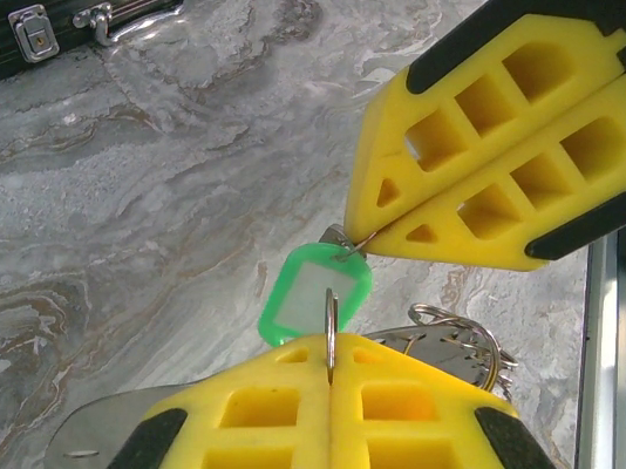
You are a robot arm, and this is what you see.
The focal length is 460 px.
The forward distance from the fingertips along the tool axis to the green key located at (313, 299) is 19 mm.
